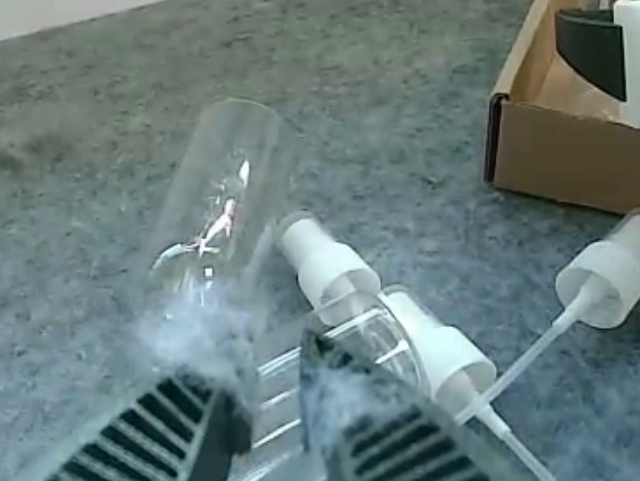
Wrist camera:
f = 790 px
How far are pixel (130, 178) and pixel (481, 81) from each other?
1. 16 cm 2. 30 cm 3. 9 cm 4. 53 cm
1

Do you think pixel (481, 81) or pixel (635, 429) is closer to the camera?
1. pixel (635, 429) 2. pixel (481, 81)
1

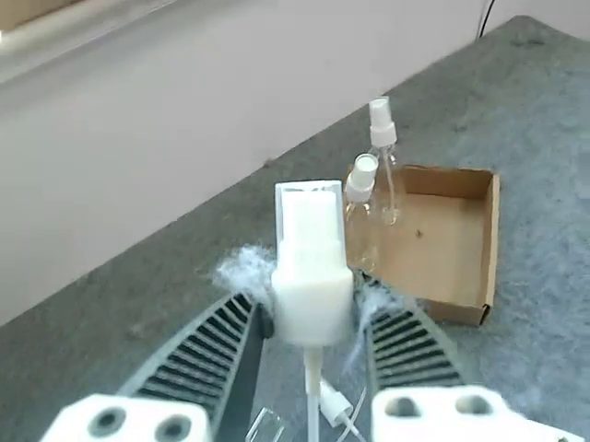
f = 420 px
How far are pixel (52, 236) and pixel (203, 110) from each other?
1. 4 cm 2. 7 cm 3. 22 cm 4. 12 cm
3

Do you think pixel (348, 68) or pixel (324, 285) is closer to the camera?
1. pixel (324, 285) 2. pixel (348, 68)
1

